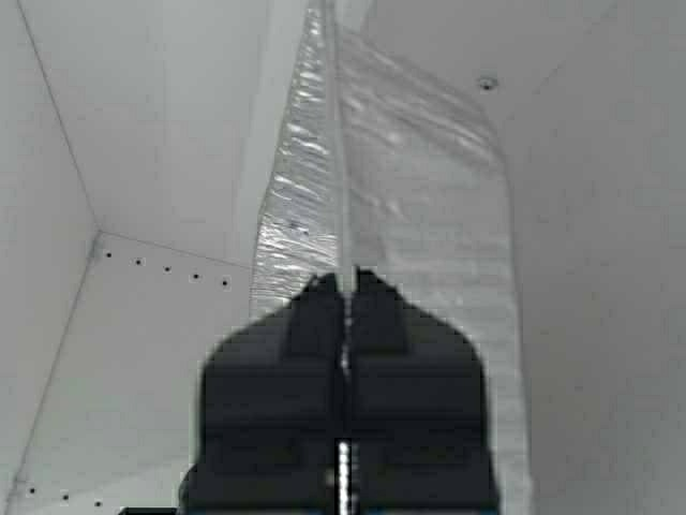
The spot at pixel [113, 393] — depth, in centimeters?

73.7

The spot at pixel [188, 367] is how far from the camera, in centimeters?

75.9

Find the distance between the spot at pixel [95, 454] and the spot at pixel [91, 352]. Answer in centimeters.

10.8

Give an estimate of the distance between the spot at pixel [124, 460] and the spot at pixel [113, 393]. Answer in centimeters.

7.2

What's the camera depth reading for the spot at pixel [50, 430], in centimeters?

71.2

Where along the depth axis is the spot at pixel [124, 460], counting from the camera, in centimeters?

71.6

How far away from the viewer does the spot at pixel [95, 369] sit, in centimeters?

74.1

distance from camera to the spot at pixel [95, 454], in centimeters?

71.3

